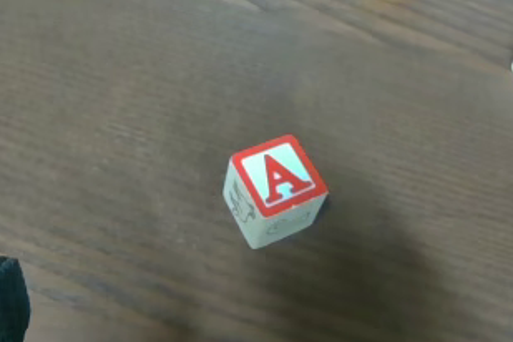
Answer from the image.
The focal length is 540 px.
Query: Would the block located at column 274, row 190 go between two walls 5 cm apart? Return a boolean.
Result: True
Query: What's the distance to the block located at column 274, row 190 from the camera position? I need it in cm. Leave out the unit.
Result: 20.6
